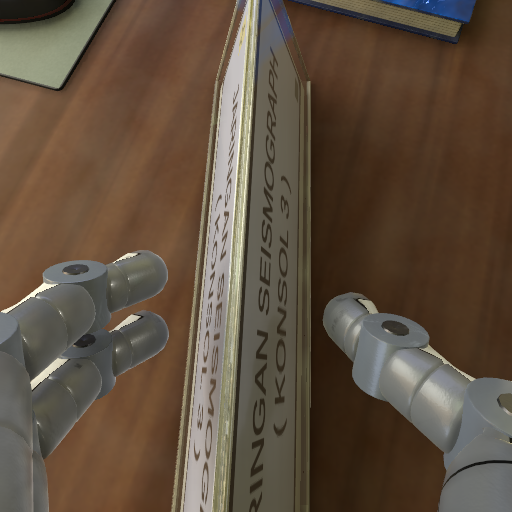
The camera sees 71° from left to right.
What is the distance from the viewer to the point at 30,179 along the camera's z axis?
0.696 ft

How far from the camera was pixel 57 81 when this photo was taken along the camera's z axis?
231 millimetres

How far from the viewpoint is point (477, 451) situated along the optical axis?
66 mm

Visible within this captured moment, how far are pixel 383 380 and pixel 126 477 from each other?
0.434 ft

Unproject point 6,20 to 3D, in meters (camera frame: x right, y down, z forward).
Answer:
(-0.169, -0.160, 0.244)

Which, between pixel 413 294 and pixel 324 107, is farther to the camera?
pixel 324 107

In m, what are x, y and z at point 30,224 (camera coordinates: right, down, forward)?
(-0.127, -0.018, 0.203)

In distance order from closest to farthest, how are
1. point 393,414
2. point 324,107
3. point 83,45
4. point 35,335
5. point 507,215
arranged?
1. point 35,335
2. point 393,414
3. point 507,215
4. point 324,107
5. point 83,45

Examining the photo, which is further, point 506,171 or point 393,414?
point 506,171

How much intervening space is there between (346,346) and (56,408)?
0.080 metres

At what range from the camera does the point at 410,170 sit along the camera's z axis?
203 mm

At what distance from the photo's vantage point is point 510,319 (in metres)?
0.176

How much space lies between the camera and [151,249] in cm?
19.5

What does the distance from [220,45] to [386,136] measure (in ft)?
0.406

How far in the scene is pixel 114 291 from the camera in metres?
0.103

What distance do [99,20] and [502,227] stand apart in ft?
0.929

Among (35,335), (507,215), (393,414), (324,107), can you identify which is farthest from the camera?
(324,107)

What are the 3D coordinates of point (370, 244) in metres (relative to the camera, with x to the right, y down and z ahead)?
(0.061, -0.006, 0.191)

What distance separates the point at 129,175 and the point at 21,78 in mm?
106

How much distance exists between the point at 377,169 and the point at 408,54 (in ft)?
0.283

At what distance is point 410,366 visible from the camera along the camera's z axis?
0.090 m

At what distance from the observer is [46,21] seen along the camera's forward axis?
24.7cm

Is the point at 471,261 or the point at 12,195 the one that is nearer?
the point at 471,261
